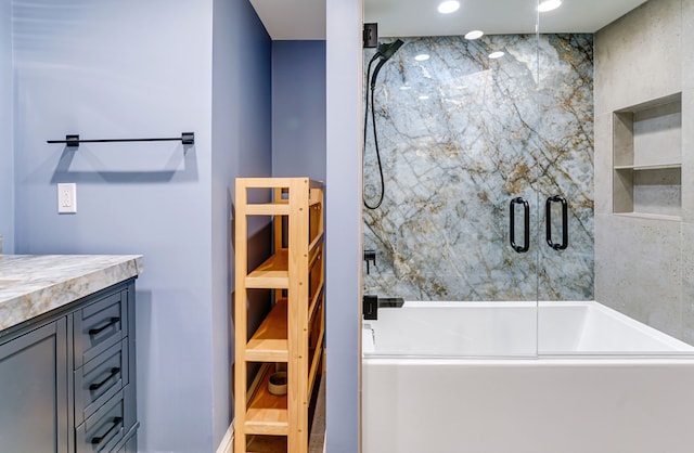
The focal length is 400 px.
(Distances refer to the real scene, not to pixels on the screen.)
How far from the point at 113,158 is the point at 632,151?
111 inches

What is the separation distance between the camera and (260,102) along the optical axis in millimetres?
2486

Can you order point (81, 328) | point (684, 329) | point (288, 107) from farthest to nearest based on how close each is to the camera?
point (288, 107) → point (684, 329) → point (81, 328)

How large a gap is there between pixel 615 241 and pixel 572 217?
274 millimetres

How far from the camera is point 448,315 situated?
2334 millimetres

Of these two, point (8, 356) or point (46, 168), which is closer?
point (8, 356)

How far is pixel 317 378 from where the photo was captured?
265 centimetres

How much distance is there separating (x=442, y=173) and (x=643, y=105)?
46.8 inches

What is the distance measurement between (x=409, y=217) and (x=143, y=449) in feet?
5.59

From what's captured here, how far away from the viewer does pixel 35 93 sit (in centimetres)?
169

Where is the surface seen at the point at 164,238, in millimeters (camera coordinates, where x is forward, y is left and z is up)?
(1684, 773, -53)

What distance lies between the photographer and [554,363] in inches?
67.4

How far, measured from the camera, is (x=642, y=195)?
235cm

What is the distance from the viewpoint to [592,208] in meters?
2.49

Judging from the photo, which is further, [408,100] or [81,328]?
[408,100]

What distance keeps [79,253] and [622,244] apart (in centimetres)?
287

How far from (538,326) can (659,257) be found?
76cm

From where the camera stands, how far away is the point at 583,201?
8.18ft

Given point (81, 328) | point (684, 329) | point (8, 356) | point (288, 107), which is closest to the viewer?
point (8, 356)

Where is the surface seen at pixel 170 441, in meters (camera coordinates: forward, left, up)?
(1.69, 0.75, -0.91)

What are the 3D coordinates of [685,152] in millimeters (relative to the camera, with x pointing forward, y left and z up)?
(2074, -1766, 387)

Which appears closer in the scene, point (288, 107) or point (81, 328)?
point (81, 328)

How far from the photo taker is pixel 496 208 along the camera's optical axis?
2.39 m
